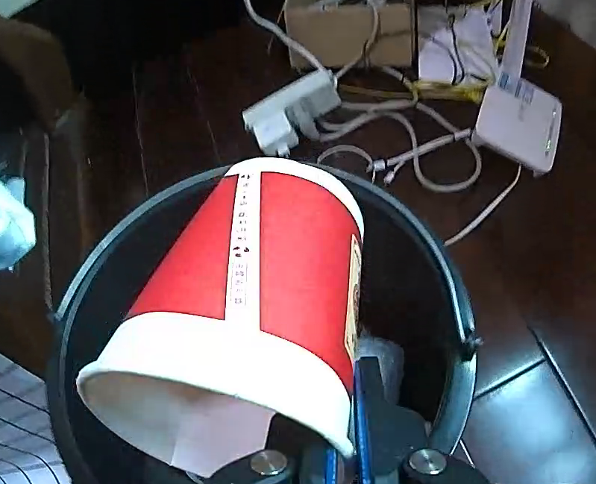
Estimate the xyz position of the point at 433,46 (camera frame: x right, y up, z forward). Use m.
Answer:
(0.208, 0.309, 0.652)

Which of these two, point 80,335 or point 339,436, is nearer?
point 339,436

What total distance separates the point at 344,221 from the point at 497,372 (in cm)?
36.6

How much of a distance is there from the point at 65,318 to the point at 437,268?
222 millimetres

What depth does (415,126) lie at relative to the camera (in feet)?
1.978

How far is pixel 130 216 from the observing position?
0.286m

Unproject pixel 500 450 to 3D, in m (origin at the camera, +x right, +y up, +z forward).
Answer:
(0.191, -0.200, 0.375)

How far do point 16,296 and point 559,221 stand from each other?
1.917 feet

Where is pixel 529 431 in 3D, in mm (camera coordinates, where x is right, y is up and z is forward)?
(222, -185, 378)

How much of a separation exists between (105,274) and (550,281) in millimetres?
442

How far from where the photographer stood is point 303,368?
0.281ft

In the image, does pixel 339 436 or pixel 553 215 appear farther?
pixel 553 215

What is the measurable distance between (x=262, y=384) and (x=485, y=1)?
0.841m

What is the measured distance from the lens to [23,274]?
1.631 feet

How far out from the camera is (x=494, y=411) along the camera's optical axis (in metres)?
0.397

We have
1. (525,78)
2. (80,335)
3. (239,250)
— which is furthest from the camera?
(525,78)

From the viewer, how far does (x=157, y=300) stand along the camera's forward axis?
0.095 m

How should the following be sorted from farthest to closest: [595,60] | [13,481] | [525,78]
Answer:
[525,78], [595,60], [13,481]

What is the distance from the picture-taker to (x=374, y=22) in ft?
2.050

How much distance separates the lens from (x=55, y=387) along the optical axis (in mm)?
235

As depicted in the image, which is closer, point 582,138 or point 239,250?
point 239,250

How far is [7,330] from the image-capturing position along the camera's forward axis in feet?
0.959

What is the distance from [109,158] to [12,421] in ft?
1.563
